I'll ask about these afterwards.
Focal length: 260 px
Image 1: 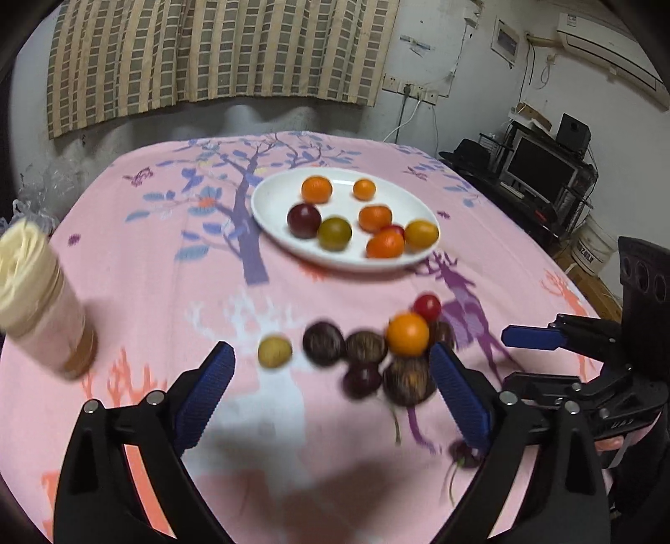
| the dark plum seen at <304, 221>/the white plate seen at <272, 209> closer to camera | dark plum |
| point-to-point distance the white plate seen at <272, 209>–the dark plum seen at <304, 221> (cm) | 7.3 |
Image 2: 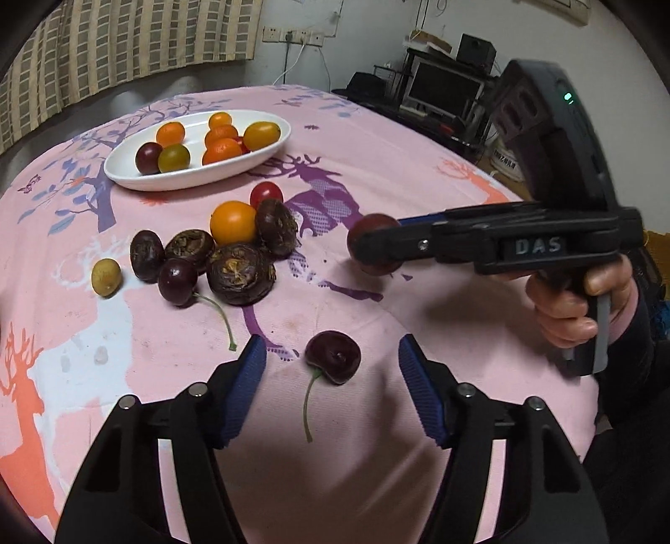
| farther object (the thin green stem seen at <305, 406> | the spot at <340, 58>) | spot at <340, 58> |
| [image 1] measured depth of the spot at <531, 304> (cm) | 29.3 |
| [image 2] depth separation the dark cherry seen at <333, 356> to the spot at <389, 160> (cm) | 21.4 |
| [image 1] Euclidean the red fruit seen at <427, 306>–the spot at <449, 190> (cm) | 41.1 |
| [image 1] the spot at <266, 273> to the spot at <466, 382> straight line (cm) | 21.8 |
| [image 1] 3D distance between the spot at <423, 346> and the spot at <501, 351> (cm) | 11.8 |
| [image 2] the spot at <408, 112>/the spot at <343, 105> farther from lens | spot at <408, 112> |
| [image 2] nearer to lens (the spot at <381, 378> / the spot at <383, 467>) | spot at <383, 467> |
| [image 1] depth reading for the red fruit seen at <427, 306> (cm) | 23.1 |
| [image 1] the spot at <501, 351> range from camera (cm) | 23.0 |
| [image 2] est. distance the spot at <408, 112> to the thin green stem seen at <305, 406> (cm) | 127.2 |
